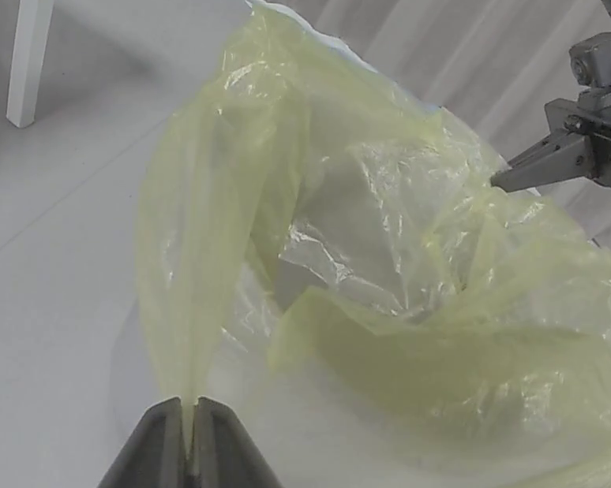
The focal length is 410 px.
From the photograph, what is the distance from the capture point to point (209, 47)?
2.588 ft

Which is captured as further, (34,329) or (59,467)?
(34,329)

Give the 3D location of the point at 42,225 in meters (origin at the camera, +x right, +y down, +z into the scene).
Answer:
(-0.251, -0.013, 0.343)

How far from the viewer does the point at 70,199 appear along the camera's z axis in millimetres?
380

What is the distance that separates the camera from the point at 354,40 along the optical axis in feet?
4.048

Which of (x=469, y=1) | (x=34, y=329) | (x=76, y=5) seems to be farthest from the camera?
(x=469, y=1)

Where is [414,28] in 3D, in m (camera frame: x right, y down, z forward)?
(0.361, -0.632, 1.177)

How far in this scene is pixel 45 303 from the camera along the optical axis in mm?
305

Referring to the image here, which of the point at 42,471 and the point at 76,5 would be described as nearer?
the point at 42,471

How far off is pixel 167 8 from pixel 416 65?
79.1cm

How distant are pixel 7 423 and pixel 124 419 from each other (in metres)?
0.091

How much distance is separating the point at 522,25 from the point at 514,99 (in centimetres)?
22.4

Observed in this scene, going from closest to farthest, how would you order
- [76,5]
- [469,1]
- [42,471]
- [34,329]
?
[42,471], [34,329], [76,5], [469,1]

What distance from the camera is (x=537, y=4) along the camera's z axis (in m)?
1.058

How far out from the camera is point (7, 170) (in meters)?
0.349

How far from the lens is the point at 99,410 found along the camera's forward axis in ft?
0.944

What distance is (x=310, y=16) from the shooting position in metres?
1.198

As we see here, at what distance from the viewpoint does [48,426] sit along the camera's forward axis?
25.6 centimetres

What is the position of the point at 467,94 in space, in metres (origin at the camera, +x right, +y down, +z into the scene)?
(0.533, -0.451, 1.273)

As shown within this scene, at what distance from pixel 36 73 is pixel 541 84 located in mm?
1353

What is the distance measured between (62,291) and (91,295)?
1.04 inches

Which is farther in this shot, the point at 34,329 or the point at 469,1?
the point at 469,1

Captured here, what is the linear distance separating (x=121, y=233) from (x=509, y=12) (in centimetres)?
124.3
